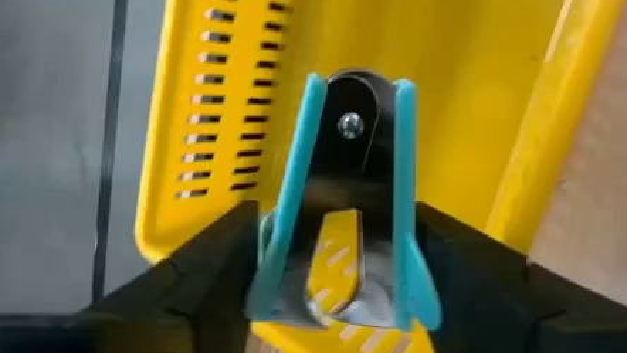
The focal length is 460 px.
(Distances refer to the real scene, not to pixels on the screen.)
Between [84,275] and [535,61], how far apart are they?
202.9 cm

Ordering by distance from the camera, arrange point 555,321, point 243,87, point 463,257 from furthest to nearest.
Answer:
1. point 243,87
2. point 463,257
3. point 555,321

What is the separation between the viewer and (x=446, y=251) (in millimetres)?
85

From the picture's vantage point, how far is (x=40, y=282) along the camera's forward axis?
79.37 inches

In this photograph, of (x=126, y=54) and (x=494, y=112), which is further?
(x=126, y=54)

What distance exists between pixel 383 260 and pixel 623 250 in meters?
0.080

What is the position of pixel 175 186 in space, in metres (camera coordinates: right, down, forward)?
(-0.047, 0.003, 0.155)

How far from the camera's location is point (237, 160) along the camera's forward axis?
17.1 cm

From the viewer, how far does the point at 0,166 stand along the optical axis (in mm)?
2159

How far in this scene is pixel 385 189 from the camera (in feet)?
0.281

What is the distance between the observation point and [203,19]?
14.6 centimetres

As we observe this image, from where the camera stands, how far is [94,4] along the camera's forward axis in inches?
63.16

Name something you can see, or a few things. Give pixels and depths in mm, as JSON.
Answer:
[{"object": "teal staple remover", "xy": [339, 211], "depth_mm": 86}]

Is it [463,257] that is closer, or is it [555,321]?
[555,321]

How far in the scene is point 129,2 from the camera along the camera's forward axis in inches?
58.87

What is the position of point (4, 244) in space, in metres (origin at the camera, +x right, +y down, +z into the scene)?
(-1.471, 0.325, 2.140)
